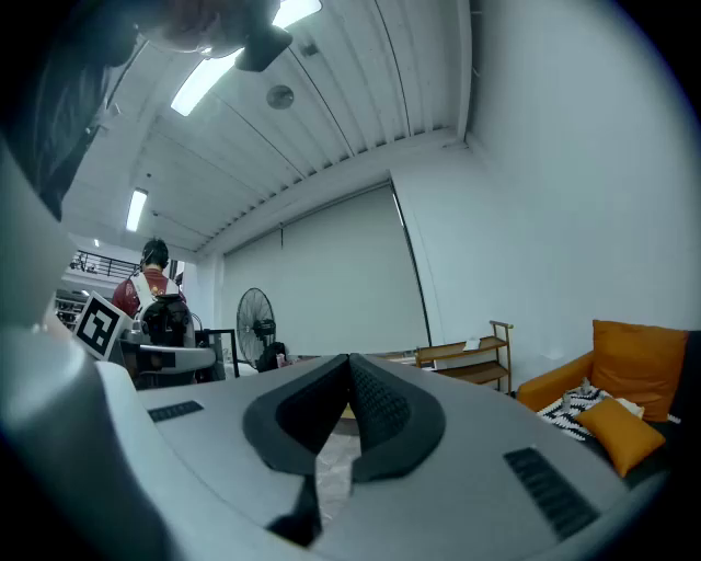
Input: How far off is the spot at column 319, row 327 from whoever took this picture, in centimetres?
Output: 184.6 centimetres.
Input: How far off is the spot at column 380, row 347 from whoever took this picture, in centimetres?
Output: 156.5 centimetres.
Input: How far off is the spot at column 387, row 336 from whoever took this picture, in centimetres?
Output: 156.2 centimetres.
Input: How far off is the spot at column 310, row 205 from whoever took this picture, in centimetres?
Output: 204.6 centimetres.
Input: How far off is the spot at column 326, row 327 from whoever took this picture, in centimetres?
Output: 181.1 centimetres.
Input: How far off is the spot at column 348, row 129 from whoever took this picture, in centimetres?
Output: 139.9 centimetres.
